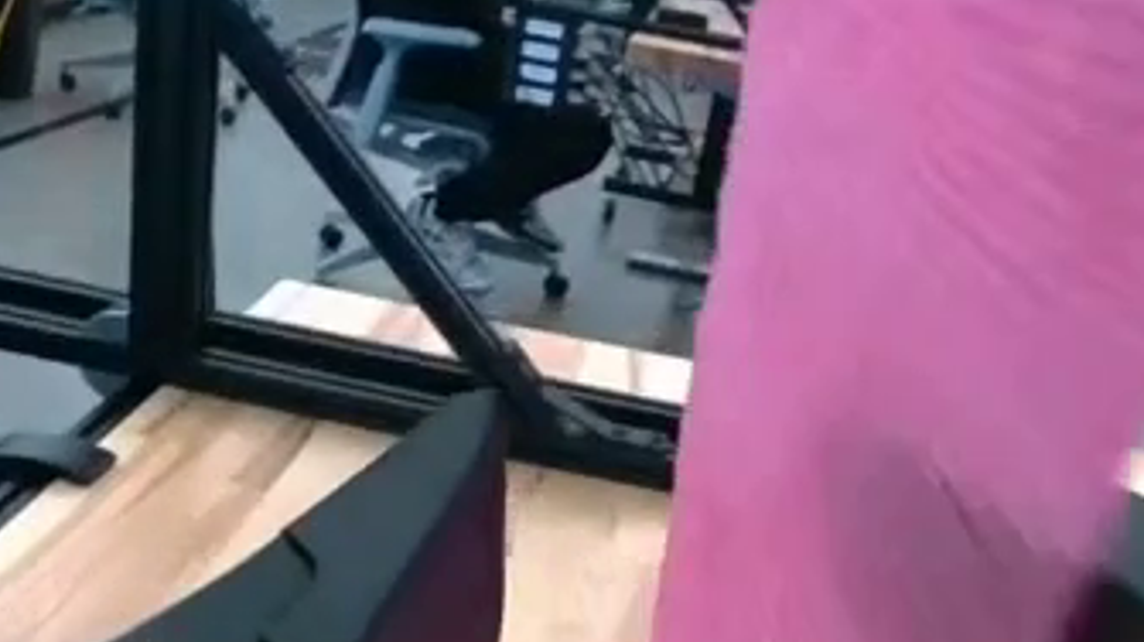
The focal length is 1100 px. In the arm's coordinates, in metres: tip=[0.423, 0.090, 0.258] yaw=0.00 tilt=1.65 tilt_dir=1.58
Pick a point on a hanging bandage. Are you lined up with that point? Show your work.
Hanging bandage: pixel (961, 240)
Spot straight below the gripper: below the image
Error right in the image ≈ 0.012 m
Error up in the image ≈ -0.023 m (measured parallel to the ground, though from here the point appears above the landing spot)
Image right, in the arm's axes = (cos(yaw), sin(yaw)) = (cos(0.00), sin(0.00)) = (1.000, 0.000)
Image up, in the arm's axes = (-sin(yaw), cos(yaw)) = (0.000, 1.000)
Move = error right * image right + error up * image up = 0.012 * (1.000, 0.000) + (-0.023) * (0.000, 1.000) = (0.012, -0.023) m
Target = tip + move = (0.423, 0.090) + (0.012, -0.023) = (0.435, 0.067) m
Length of the move = sqrt(0.012^2 + (-0.023)^2) = 0.026 m
Lined up (within 0.02 m)? 0.026 >= 0.02, so no
